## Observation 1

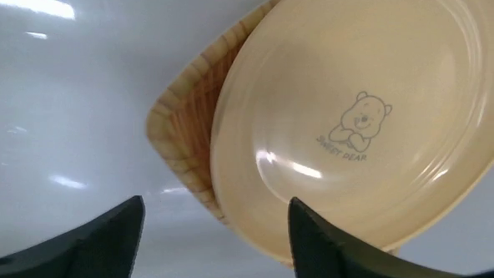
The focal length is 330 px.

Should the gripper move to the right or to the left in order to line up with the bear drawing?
Right.
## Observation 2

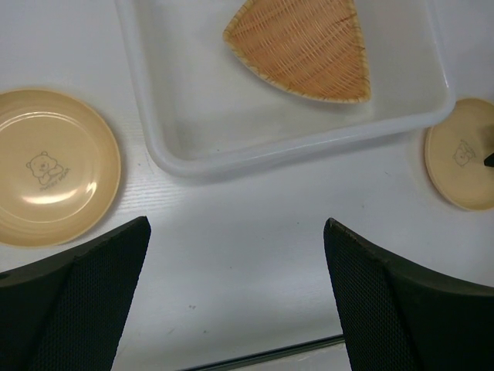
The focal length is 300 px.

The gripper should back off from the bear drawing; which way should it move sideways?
Right.
